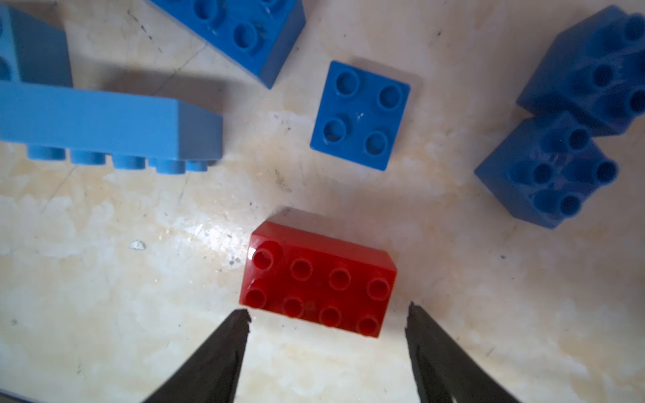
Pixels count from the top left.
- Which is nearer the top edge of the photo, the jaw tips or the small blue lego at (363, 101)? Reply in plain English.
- The small blue lego at (363, 101) is closer to the top edge than the jaw tips.
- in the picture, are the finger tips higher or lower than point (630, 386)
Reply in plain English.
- The finger tips are higher in the picture.
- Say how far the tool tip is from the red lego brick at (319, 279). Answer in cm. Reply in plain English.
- Straight-line range from the fingertips to the red lego brick at (319, 279): 2.0 cm.
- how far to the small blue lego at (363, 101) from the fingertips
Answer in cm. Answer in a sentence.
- The small blue lego at (363, 101) is located 8.7 cm from the end effector's fingertips.
